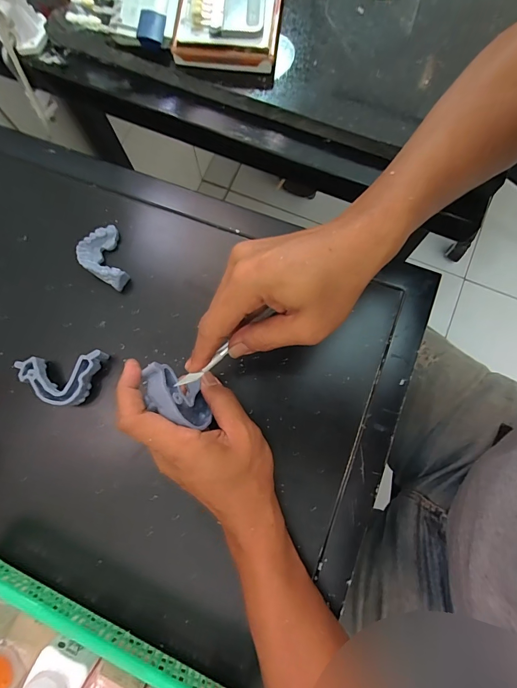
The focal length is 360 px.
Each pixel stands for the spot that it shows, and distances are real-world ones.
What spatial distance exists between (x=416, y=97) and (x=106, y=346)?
0.389m

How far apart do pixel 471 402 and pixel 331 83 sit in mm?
410

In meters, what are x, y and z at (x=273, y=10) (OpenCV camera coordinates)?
(0.015, -0.319, 0.351)

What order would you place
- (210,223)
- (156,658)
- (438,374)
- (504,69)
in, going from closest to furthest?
(504,69) → (156,658) → (210,223) → (438,374)

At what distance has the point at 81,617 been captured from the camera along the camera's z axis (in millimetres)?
295

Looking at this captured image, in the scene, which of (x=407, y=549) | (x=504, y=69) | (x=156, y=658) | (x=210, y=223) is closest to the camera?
(x=504, y=69)

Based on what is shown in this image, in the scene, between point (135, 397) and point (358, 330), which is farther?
point (358, 330)

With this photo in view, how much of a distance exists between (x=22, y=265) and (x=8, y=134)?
16.7 centimetres

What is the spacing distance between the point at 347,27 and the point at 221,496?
0.453m

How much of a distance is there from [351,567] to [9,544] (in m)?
0.321

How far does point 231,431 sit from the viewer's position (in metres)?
0.287

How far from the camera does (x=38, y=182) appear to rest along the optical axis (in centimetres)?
41.0

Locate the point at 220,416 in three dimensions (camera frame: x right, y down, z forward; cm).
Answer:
(-3.1, 6.1, 29.5)

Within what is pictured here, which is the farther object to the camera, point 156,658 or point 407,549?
point 407,549

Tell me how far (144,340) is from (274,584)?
0.250 m

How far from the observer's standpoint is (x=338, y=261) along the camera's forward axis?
0.757 ft

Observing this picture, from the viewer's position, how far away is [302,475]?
339mm

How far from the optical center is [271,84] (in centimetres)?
35.5

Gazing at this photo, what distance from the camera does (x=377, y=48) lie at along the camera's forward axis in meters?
0.352

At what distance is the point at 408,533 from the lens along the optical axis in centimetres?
44.7

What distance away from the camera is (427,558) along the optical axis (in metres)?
0.419

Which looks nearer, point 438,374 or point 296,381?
point 296,381

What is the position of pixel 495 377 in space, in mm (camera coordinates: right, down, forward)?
(332, 47, 489)
